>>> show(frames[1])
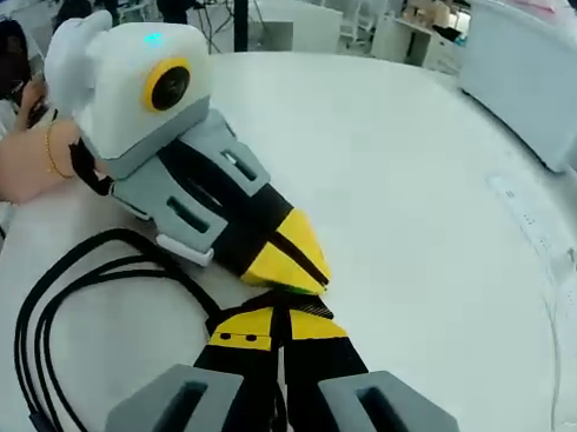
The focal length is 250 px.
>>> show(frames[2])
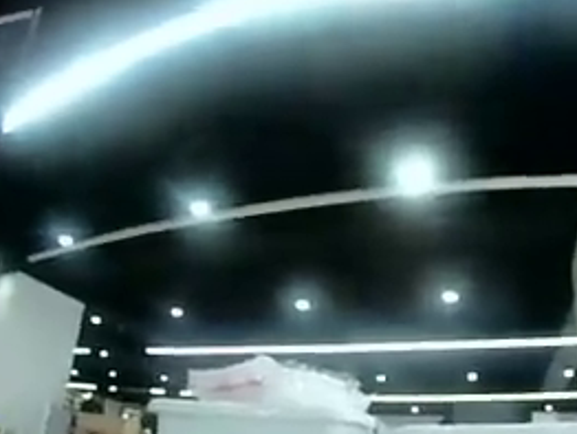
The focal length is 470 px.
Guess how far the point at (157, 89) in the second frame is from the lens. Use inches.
That's 113.4 in.
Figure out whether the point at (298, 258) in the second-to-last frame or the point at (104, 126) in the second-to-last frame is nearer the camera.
Going with the point at (104, 126) in the second-to-last frame.
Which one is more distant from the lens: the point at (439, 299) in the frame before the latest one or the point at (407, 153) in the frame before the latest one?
The point at (407, 153) in the frame before the latest one.
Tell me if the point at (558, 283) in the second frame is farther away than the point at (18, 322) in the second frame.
no
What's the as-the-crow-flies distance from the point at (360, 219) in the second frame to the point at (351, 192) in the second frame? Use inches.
My estimate is 22.3 in.
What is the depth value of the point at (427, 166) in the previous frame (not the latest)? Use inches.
Roughly 9.7 in.
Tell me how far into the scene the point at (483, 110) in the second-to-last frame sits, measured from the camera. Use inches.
16.5 in.
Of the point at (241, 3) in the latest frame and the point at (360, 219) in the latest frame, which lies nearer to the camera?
The point at (241, 3) in the latest frame sits closer.
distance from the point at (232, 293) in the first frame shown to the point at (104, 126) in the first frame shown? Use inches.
Just about 4.7 in.
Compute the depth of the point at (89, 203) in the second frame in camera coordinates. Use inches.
Depth: 157.1 in.
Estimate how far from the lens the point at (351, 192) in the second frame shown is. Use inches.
126.0 in, roughly.
